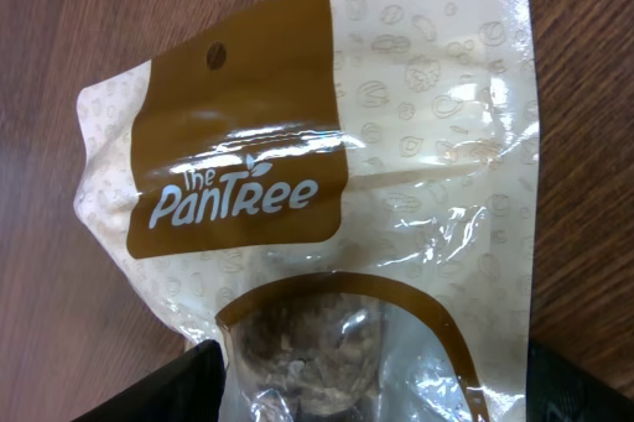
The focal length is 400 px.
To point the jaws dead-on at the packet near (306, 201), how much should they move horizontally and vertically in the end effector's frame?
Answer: Left by 15 mm, then up by 36 mm
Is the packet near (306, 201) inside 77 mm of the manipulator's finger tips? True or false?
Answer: True
